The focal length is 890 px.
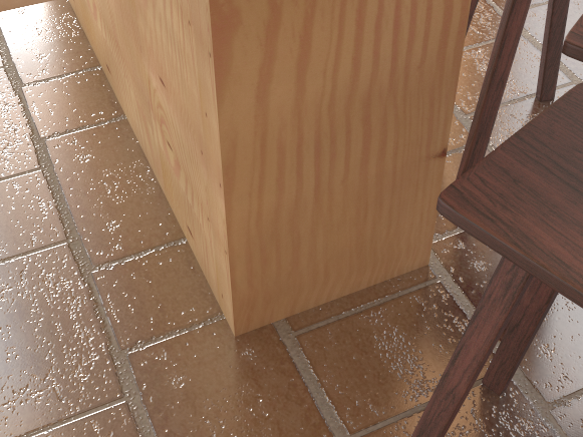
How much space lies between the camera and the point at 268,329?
2161mm

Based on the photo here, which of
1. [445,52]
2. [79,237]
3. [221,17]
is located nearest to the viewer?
[221,17]

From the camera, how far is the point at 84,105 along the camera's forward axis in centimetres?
274

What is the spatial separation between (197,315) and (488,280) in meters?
0.74

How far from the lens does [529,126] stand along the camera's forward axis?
137 cm

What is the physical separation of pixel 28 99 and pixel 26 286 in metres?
0.75

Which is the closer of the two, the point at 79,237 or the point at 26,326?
the point at 26,326

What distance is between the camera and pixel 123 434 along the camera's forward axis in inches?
77.8

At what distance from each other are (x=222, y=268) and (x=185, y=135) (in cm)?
31

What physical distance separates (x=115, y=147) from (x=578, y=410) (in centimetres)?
145

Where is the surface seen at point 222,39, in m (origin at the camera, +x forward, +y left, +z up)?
(1.53, 0.12, 0.31)

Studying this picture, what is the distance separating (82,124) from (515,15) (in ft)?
4.30

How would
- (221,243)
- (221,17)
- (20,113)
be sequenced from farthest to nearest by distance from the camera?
1. (20,113)
2. (221,243)
3. (221,17)

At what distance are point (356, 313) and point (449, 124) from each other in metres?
0.54

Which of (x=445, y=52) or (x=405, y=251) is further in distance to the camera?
(x=405, y=251)

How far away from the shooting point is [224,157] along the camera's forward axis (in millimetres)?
1726

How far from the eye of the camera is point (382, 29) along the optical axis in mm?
1670

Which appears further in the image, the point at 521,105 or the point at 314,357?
the point at 521,105

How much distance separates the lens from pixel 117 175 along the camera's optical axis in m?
2.52

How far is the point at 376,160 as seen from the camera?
75.8 inches

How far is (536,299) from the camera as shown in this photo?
1702 millimetres

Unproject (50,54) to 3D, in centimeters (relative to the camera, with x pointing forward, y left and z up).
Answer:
(292, 79, 54)

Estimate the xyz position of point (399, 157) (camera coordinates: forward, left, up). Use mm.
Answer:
(1953, -239, 134)
